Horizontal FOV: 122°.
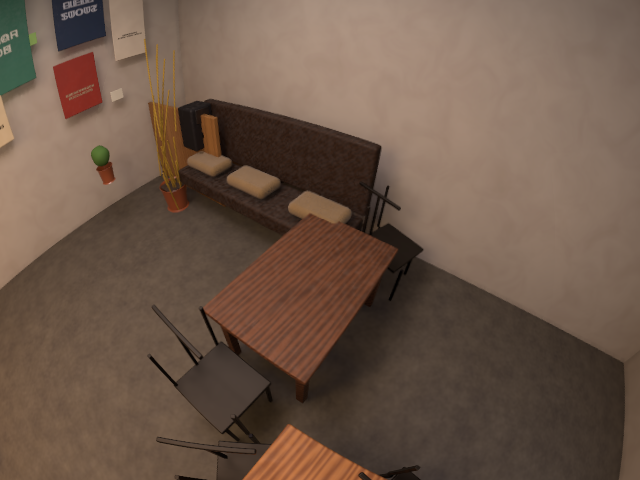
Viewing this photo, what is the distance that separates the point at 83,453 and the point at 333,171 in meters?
3.441

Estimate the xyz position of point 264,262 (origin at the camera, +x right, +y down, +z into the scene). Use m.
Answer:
(-0.415, 0.168, 2.206)

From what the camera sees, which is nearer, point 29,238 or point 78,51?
point 78,51

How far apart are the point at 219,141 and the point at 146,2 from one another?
241.9 centimetres

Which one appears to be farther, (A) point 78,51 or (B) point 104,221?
(B) point 104,221

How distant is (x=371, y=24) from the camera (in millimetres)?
2162

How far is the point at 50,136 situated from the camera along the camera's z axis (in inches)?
97.74

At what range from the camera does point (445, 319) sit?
278.0 centimetres

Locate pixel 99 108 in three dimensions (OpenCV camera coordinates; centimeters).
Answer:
(-291.8, -174.0, 294.0)

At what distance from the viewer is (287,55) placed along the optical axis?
2.795 metres

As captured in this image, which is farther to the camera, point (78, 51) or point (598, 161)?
point (78, 51)

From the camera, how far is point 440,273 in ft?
10.621

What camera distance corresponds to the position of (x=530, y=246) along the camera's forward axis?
2472mm

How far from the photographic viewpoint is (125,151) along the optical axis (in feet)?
11.860

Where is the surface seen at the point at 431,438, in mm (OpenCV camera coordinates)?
(891, 1586, 1913)

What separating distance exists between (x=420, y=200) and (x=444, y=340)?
4.699 ft

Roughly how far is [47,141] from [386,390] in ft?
15.250

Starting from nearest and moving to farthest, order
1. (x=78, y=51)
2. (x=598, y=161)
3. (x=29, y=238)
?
(x=598, y=161) → (x=78, y=51) → (x=29, y=238)

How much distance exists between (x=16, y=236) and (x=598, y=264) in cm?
674.5

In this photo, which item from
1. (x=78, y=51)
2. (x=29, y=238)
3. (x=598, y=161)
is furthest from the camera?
(x=29, y=238)

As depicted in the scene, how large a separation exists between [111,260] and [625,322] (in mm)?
6111

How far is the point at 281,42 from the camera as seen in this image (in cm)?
272.9

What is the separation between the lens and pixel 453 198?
273.2 cm
